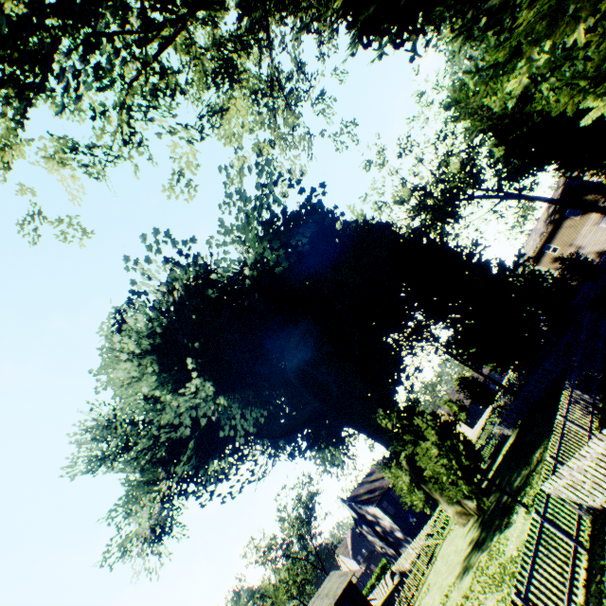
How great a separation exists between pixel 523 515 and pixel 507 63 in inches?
701

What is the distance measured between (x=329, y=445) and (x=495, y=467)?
15.6m

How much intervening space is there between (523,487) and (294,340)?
1720 centimetres

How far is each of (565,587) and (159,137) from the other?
13848mm

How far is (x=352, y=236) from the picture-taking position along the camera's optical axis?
19406 mm

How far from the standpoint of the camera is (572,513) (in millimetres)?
9062

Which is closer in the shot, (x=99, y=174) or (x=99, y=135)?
(x=99, y=135)

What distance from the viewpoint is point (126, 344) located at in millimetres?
17859

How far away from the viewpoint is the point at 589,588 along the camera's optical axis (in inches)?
290

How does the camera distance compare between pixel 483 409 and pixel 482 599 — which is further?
pixel 483 409

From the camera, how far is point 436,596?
18.7m

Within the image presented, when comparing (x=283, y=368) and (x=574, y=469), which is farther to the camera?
(x=283, y=368)

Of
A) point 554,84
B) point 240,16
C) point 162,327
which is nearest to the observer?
point 240,16

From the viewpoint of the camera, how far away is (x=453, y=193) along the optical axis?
33.6 metres

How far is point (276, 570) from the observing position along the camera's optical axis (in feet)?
169

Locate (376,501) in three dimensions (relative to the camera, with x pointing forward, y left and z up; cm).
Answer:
(4812, -1166, -3151)

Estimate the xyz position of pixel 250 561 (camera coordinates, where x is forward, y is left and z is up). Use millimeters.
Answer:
(48781, 8460, -41693)

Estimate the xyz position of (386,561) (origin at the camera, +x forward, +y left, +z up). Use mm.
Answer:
(57781, -15980, -49385)

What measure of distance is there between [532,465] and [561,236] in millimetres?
36698

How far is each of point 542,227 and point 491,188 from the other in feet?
36.9

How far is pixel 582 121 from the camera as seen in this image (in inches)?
394

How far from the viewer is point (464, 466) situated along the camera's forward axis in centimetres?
1418

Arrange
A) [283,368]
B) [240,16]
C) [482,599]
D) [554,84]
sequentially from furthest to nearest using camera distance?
[283,368] > [482,599] > [554,84] > [240,16]
